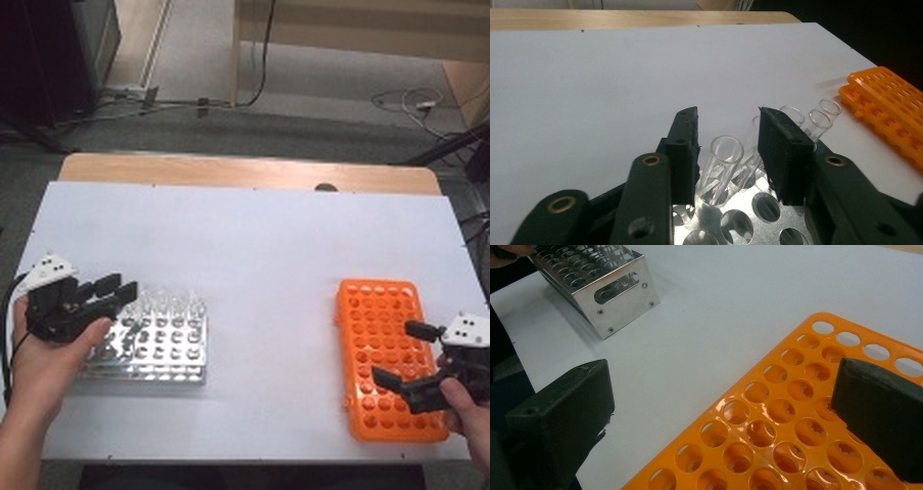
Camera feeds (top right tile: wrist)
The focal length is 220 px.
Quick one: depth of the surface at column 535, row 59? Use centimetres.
approx. 25.8 centimetres
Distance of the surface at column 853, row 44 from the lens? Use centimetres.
approx. 109.7 centimetres
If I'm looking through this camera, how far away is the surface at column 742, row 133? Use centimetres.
approx. 27.0 centimetres
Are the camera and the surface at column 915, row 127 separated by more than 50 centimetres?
no
